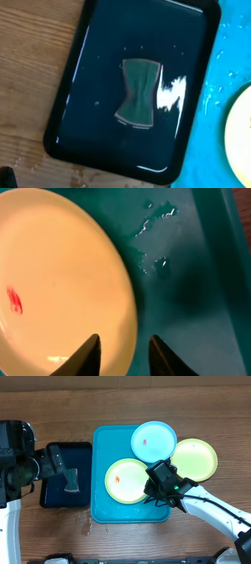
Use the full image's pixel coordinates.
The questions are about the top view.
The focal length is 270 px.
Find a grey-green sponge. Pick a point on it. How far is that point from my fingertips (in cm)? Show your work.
Where the fingertips would meet: pixel (144, 182), depth: about 9.5 cm
Grey-green sponge: pixel (138, 93), depth: about 39.2 cm
Ahead = object depth - fingertip depth = 39.2 - 9.5 = 29.7 cm
Right of the fingertips: about -1.2 cm
Down from the fingertips: about -2.5 cm
Total distance = sqrt(ahead^2 + right^2 + down^2) = sqrt(29.7^2 + (-1.2)^2 + (-2.5)^2) = 29.8 cm
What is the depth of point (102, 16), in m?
0.393
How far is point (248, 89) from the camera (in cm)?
40.4
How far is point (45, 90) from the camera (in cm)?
38.4
